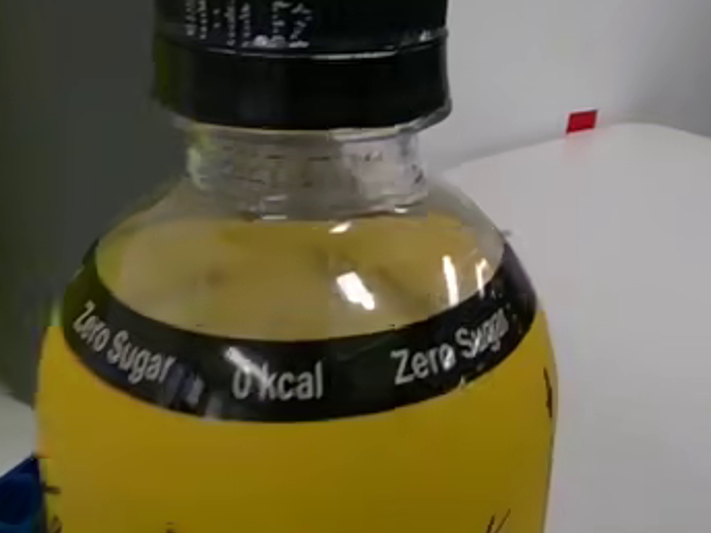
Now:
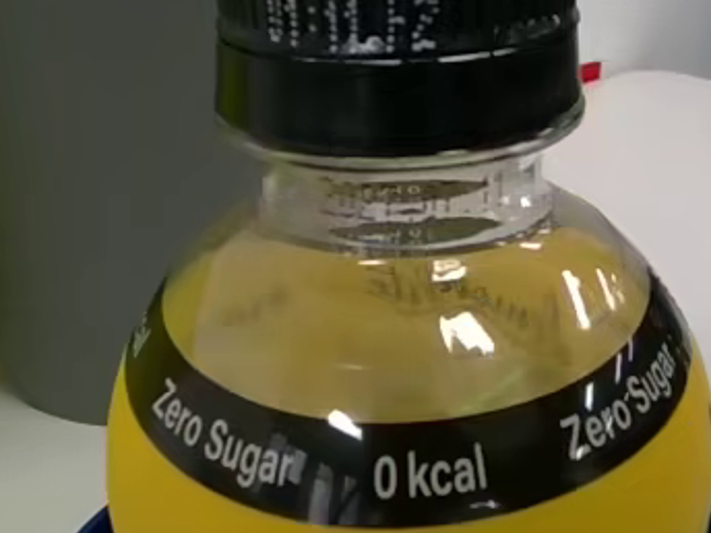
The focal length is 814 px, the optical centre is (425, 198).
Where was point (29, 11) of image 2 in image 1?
[59, 24]
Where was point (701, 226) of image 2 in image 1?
[682, 273]
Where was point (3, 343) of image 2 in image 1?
[0, 340]
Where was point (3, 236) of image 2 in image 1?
[12, 235]
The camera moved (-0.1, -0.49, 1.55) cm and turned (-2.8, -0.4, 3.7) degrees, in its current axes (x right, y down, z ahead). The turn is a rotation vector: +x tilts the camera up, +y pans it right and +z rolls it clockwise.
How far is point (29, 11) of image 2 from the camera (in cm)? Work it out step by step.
Same point in image 1: (59, 24)
Lens distortion: small
Corrected for the turn = (59, 24) rotated by (2.8, 0.4, -3.7) degrees = (50, 7)
Disparity in x = 50 - 29 = 21 px
Pixels from centre = 50 - 425 = -375 px
Depth = (focal length * move right - pixels from centre * move ahead) / disparity = (814 * (-0.1) - (-375) * 1.55) / 21 = (-81.4 - (-581.25)) / 21 = 499.85 / 21 = 23.8 cm
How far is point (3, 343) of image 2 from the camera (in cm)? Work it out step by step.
Same point in image 1: (0, 340)
Lens distortion: small
Corrected for the turn = (0, 340) rotated by (2.8, 0.4, -3.7) degrees = (19, 325)
Disparity in y = 325 - 343 = -18 px
Pixels from centre = 325 - 198 = 127 px
Depth = (focal length * move down - pixels from centre * move ahead) / disparity = (814 * (-0.49) - 127 * 1.55) / (-18) = (-398.86 - 196.85) / (-18) = -595.71 / (-18) = 33.1 cm
